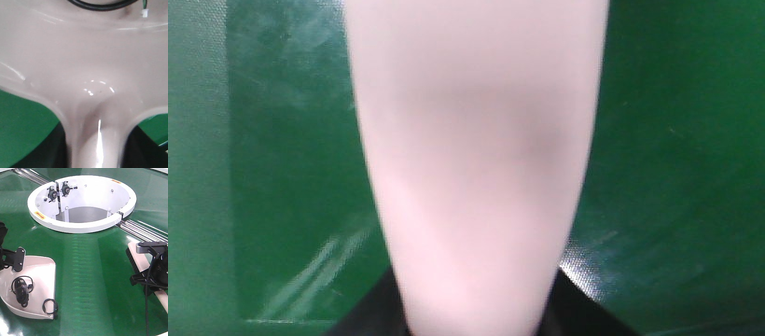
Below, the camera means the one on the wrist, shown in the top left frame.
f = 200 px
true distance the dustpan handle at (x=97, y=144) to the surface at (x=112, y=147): 0.007 meters
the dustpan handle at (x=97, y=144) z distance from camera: 0.089 meters
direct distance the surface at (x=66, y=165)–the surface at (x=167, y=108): 0.074 meters
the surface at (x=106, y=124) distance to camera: 0.093 meters
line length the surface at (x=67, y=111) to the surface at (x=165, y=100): 0.056 meters
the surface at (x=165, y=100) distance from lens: 0.110 meters
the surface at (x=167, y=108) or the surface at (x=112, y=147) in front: The surface at (x=112, y=147)
